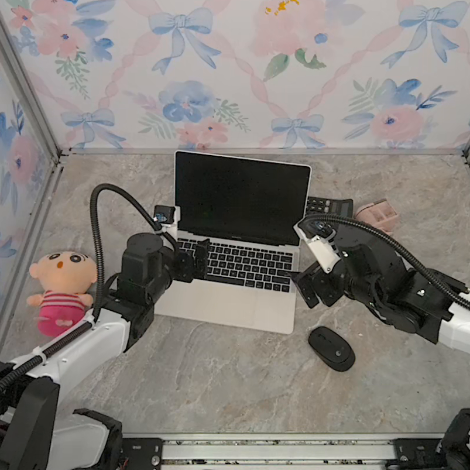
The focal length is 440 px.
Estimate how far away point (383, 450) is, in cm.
77.6
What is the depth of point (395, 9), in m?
0.95
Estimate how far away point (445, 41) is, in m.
1.01
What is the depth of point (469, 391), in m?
0.83
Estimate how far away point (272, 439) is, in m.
0.79
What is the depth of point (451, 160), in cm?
122.0
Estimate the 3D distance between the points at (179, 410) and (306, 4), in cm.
85.7
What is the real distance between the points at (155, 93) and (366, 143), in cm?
60.3
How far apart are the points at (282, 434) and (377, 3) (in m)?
0.89
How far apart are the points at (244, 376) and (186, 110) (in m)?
0.67
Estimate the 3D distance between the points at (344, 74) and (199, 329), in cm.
69.0
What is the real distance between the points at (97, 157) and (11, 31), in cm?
37.3
